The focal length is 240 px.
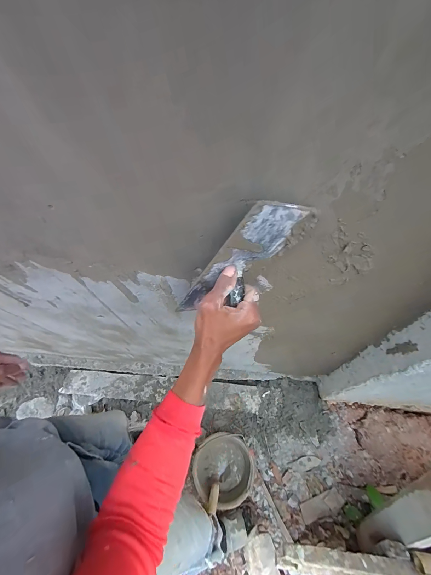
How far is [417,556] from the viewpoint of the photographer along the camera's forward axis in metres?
0.656

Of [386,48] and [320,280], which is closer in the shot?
[386,48]

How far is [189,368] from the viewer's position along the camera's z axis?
1.143 feet

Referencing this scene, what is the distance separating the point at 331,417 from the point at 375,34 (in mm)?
1308

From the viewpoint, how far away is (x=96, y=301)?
582 mm

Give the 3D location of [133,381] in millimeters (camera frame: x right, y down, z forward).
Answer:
(-445, 512, 1299)

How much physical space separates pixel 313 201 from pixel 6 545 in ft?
1.416

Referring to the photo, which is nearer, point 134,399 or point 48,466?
point 48,466

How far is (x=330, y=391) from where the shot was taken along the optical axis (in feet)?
3.072

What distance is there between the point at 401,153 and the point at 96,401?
5.185 ft

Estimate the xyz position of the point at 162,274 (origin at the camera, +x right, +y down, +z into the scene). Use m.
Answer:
(-0.098, -0.024, 0.442)

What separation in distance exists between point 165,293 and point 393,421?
48.26 inches

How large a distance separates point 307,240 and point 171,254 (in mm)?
212

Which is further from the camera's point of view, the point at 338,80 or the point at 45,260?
the point at 45,260

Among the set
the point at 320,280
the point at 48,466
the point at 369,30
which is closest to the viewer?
the point at 369,30

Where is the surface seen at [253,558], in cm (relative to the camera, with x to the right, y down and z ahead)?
(14.8, 104.2, 92.0)

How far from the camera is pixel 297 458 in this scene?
1.084 meters

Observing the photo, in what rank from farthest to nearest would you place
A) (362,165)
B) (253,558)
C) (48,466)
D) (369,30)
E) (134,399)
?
(134,399)
(253,558)
(48,466)
(362,165)
(369,30)

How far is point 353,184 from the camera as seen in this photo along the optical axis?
0.830 feet

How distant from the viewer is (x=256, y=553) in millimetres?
924

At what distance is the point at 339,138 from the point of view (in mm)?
220

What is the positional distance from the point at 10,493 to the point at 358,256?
1.629ft

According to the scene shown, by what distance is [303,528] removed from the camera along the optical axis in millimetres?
965
